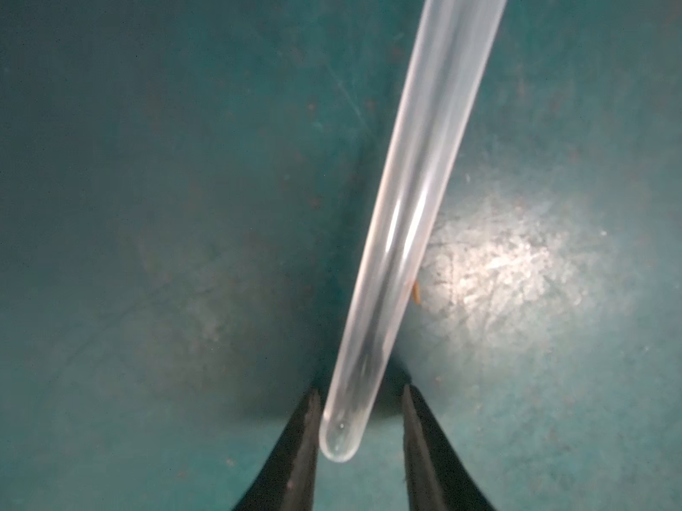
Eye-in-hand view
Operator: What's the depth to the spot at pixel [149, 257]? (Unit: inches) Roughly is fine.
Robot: ~3 in
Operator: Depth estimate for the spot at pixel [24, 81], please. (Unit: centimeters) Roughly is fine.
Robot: ~7 cm
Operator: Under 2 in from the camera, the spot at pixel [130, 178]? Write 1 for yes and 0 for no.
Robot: 0
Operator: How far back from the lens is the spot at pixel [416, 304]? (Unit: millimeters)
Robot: ~85 mm
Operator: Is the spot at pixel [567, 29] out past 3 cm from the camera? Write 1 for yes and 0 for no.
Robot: 1
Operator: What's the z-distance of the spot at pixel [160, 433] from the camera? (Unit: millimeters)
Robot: ~108 mm
